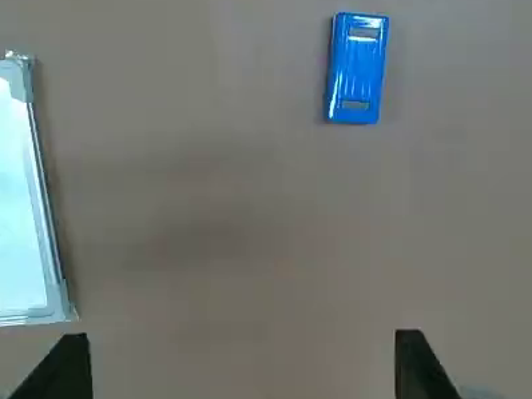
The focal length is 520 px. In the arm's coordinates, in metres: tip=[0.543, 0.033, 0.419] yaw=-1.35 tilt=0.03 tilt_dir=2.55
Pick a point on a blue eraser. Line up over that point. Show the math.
Blue eraser: pixel (358, 36)
Going straight down, the gripper lands at: (277, 151)
Gap right in the image ≈ 0.082 m
Gap up in the image ≈ 0.119 m
Image right, in the arm's axes = (cos(yaw), sin(yaw)) = (cos(-1.35), sin(-1.35)) = (0.219, -0.976)
Image up, in the arm's axes = (-sin(yaw), cos(yaw)) = (0.976, 0.219)
Move = gap right × image right + gap up × image up = 0.082 × (0.219, -0.976) + 0.119 × (0.976, 0.219) = (0.134, -0.054) m
Target = tip + move = (0.543, 0.033) + (0.134, -0.054) = (0.677, -0.021) m
Length of the move = √(0.134² + (-0.054)²) = 0.144 m
Lined up already (within 0.02 m)? 0.144 ≥ 0.02, so no
